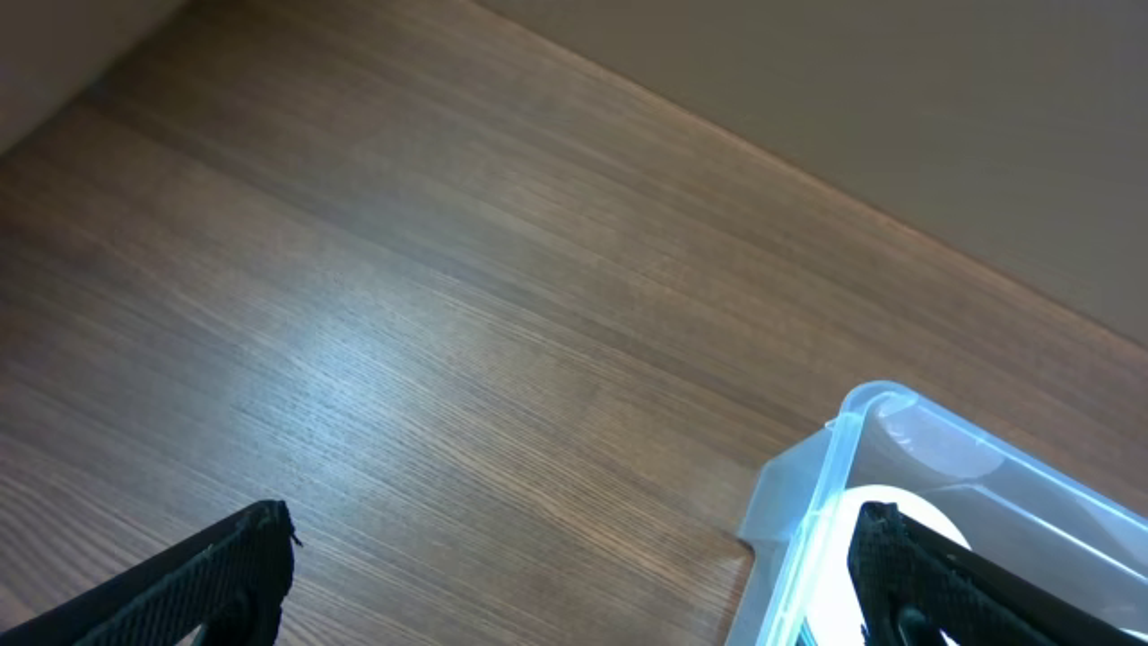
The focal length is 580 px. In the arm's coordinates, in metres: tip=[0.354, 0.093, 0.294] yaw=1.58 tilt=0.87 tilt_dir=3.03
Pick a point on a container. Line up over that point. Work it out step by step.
Container: at (1043, 526)
Going straight down, the gripper lands at: (501, 561)
Offset right in the image ~ 0.309 m
Offset up in the image ~ 0.020 m
Image right, in the arm's axes = (cos(yaw), sin(yaw)) = (cos(1.58), sin(1.58)) = (-0.009, 1.000)
Image up, in the arm's axes = (-sin(yaw), cos(yaw)) = (-1.000, -0.009)
Move = offset right * image right + offset up * image up = 0.309 * (-0.009, 1.000) + 0.020 * (-1.000, -0.009) = (-0.023, 0.309) m
New position = tip + move = (0.354, 0.093) + (-0.023, 0.309) = (0.331, 0.402) m
Distance to move = sqrt((-0.023)**2 + 0.309**2) = 0.310 m
Lined up already (within 0.02 m)? 0.310 >= 0.02, so no
